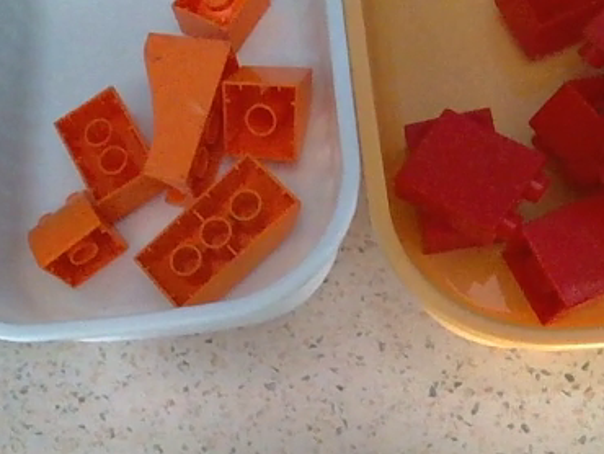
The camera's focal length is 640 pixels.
Input: How wide do my fingers need to spread to hold the orange brick at 208,250? (Unit: inches)
Output: Probably around 1.4 in.
Input: How long is the orange brick at 208,250, measured along its longest visible side? (Unit: inches)
Output: Approximately 2.5 in.
Input: Which sits closer to the camera, the orange brick at 208,250 or the white container at 51,0, in this frame?
Output: The orange brick is closer to the camera.
